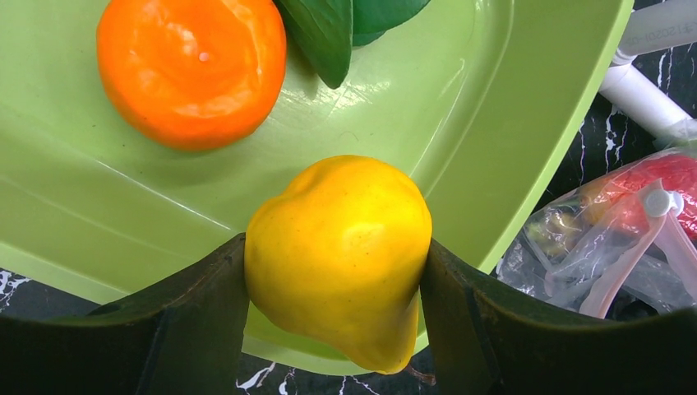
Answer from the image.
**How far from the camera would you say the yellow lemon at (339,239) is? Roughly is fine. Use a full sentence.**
The yellow lemon at (339,239) sits 11 cm from the camera.

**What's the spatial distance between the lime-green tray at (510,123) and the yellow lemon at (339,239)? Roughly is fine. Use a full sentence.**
The vector from the lime-green tray at (510,123) to the yellow lemon at (339,239) has a length of 15 cm.

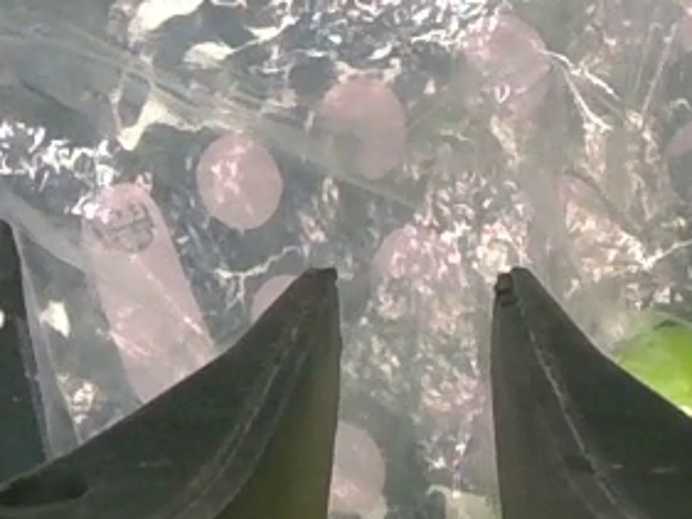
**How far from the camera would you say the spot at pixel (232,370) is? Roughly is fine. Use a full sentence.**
The spot at pixel (232,370) sits 11 cm from the camera.

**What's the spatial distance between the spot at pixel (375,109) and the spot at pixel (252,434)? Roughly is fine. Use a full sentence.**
The vector from the spot at pixel (375,109) to the spot at pixel (252,434) has a length of 19 cm.

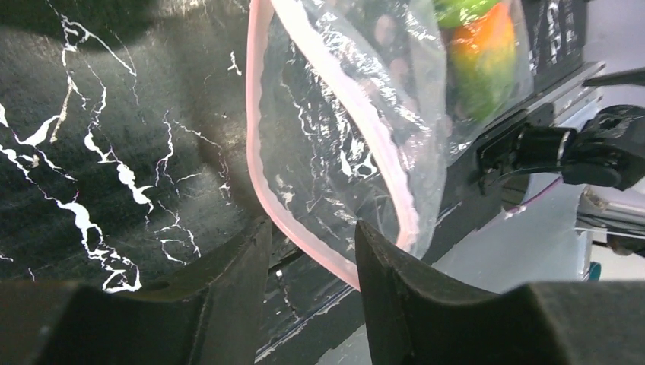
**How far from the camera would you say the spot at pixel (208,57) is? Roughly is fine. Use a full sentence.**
The spot at pixel (208,57) sits 22 cm from the camera.

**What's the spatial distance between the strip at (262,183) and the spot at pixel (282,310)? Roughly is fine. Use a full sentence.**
The vector from the strip at (262,183) to the spot at pixel (282,310) has a length of 12 cm.

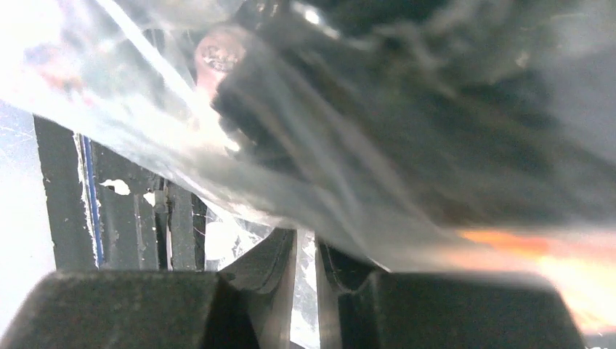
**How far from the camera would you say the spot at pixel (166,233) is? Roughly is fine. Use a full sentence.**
The spot at pixel (166,233) sits 25 cm from the camera.

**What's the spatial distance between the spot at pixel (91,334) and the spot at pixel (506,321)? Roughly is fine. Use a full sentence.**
The vector from the spot at pixel (91,334) to the spot at pixel (506,321) has a length of 4 cm.

